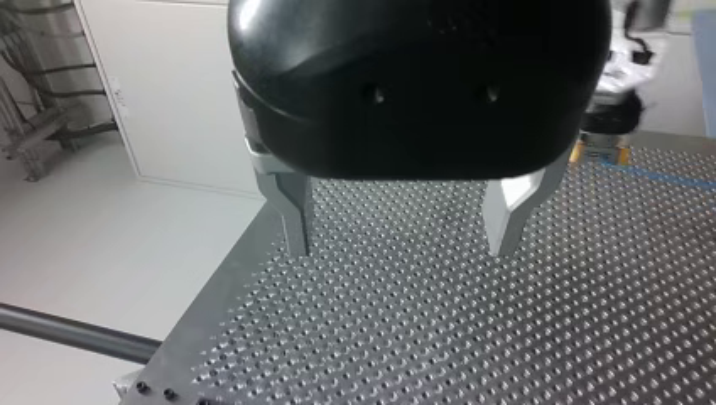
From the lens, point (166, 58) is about 161.4 cm away.
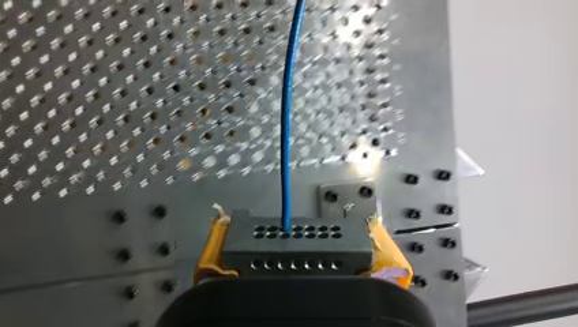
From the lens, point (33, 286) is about 31.9 cm away.
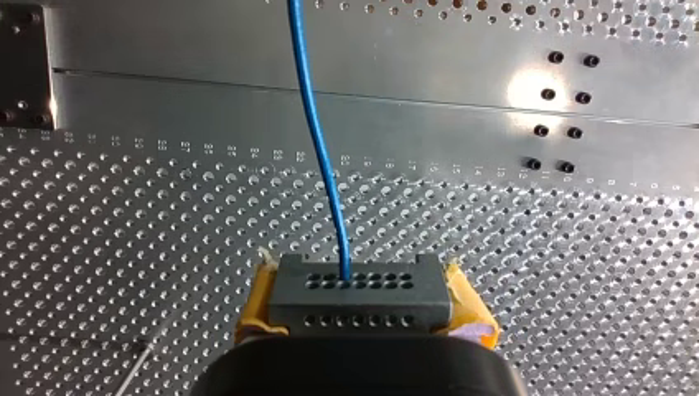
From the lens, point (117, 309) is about 48.1 cm away.
